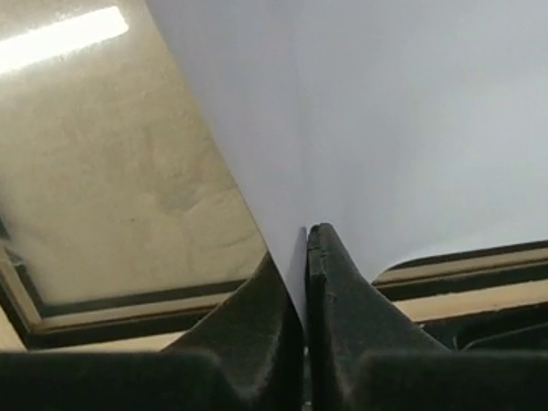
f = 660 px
The distance between the lens and pixel column 501, row 244 is twenty-eight centimetres.
In this image, the depth of pixel column 504, row 223 is roughly twenty-eight centimetres.
In this image, the depth of pixel column 434, row 21 is roughly twenty-one centimetres.
Of the two, pixel column 434, row 72 and pixel column 340, row 328, the farther is pixel column 434, row 72.
The depth of pixel column 179, row 102 is twenty-three centimetres.
From the viewpoint of this photo, pixel column 75, row 23 is twenty centimetres away.
